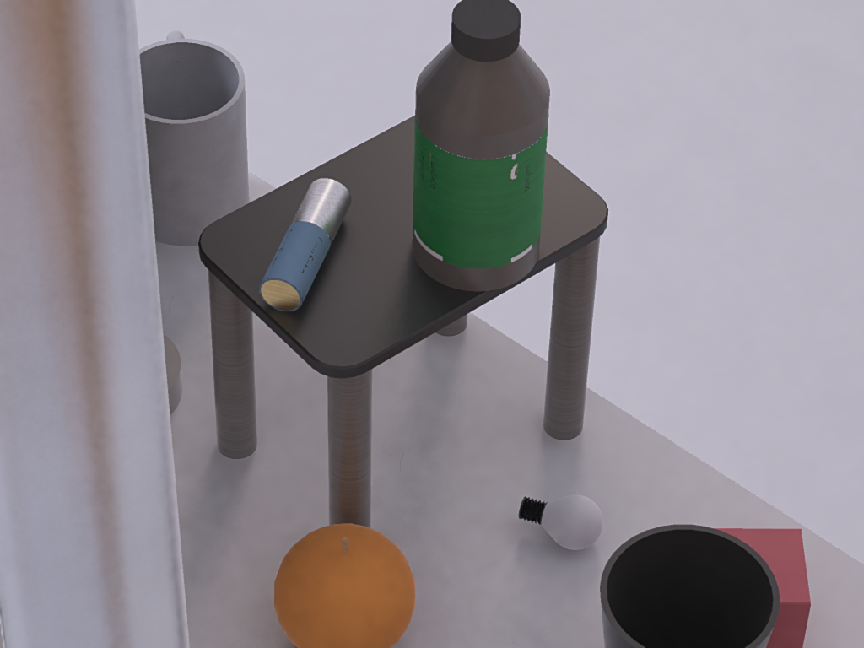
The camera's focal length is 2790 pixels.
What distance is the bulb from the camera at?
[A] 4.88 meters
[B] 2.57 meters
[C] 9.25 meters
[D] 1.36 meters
[D]

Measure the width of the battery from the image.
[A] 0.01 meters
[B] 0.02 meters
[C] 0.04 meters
[B]

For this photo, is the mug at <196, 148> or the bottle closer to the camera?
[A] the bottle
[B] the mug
[A]

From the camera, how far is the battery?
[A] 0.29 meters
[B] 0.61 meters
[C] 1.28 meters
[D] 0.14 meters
[C]

